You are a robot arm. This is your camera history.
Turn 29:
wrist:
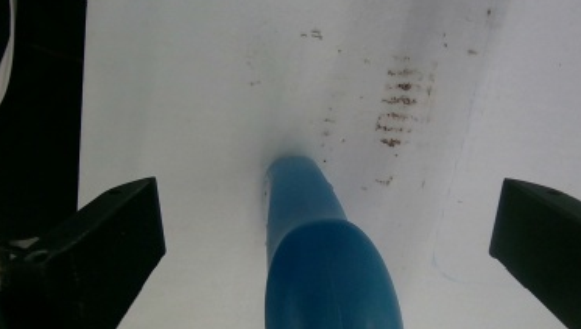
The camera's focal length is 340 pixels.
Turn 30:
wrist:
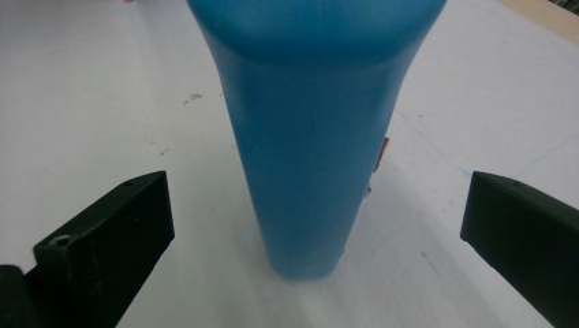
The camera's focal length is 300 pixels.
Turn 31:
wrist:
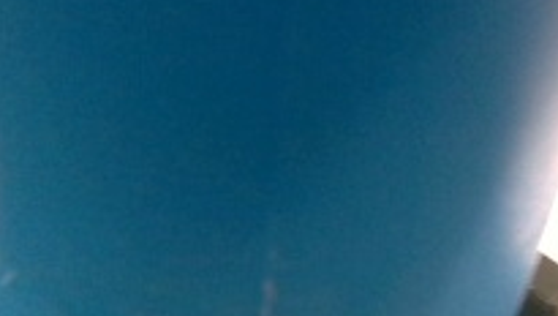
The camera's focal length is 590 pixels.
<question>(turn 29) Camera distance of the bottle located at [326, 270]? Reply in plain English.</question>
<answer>The bottle located at [326, 270] has a depth from the camera of 11.8 centimeters.</answer>
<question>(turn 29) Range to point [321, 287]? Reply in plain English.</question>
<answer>Point [321, 287] lies at roughly 11.5 centimeters from the camera.</answer>
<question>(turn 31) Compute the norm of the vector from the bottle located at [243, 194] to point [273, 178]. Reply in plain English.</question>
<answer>In the real scene, the bottle located at [243, 194] and point [273, 178] are separated by 0.2 centimeters, point to point.</answer>
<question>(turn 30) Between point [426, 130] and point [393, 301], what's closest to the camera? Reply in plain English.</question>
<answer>In the comparison between point [426, 130] and point [393, 301], the closer to the camera is point [393, 301].</answer>
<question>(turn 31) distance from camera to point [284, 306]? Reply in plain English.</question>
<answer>Point [284, 306] appears at a camera distance of 4.4 centimeters.</answer>
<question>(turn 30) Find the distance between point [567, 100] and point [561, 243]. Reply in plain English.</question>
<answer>In the real scene, point [567, 100] and point [561, 243] are separated by 25.7 centimeters, point to point.</answer>
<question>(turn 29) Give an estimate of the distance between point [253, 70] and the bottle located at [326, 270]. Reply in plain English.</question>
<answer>Going straight from point [253, 70] to the bottle located at [326, 270] covers 17.9 centimeters.</answer>
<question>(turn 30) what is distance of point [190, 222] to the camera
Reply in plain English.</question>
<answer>The camera's distance to point [190, 222] comes out to 19.3 centimeters.</answer>
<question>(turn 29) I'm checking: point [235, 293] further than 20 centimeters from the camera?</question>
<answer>Yes</answer>
